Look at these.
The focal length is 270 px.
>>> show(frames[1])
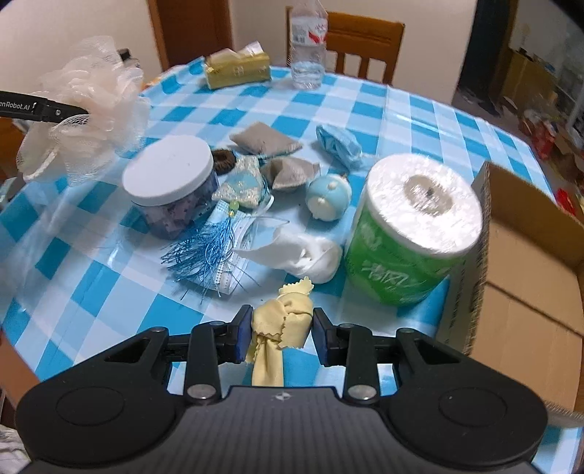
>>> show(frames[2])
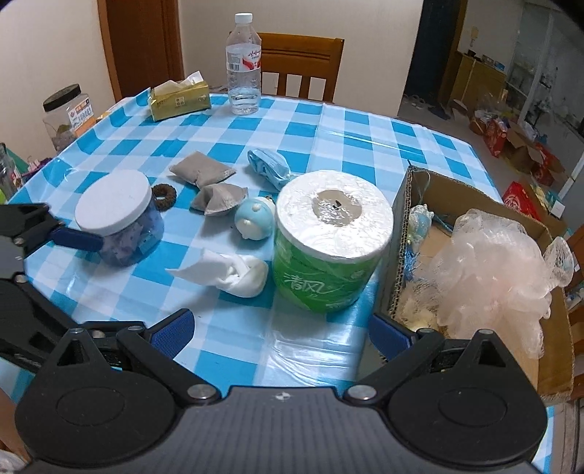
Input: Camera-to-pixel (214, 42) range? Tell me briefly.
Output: In camera coordinates, pixel (214, 42) has a depth of 157.2 centimeters.
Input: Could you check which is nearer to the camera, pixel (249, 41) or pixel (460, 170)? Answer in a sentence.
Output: Checking pixel (249, 41) against pixel (460, 170), the one with less depth is pixel (249, 41).
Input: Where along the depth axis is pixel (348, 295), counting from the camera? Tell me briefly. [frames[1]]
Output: Pixel (348, 295) appears at a camera distance of 23.7 centimeters.
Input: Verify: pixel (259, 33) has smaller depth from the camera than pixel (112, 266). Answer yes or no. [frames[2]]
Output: No
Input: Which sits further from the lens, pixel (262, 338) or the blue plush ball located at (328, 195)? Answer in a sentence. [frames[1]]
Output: Of the pair the blue plush ball located at (328, 195) and pixel (262, 338), the one farther out is the blue plush ball located at (328, 195).
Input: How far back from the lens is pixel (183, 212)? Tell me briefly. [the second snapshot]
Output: Along the camera's viewing axis, pixel (183, 212) is 33.2 centimeters out.
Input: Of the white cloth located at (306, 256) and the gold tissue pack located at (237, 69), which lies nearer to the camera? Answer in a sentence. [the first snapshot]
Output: Of the white cloth located at (306, 256) and the gold tissue pack located at (237, 69), the lower depth value goes to the white cloth.
